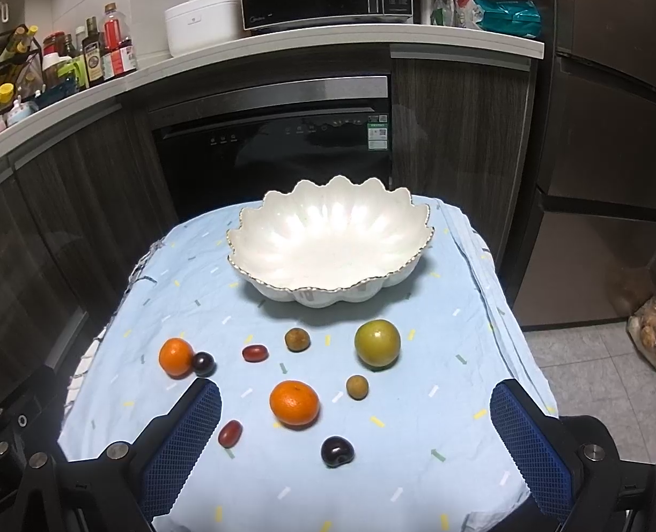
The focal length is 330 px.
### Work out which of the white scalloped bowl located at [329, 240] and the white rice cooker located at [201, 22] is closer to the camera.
white scalloped bowl

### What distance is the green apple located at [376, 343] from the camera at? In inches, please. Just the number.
12.3

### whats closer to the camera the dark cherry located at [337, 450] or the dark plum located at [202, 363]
dark cherry

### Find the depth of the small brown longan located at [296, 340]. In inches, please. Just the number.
14.0

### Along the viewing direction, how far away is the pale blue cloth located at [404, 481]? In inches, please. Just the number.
9.1

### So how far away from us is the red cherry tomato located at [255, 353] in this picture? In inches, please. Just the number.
13.9

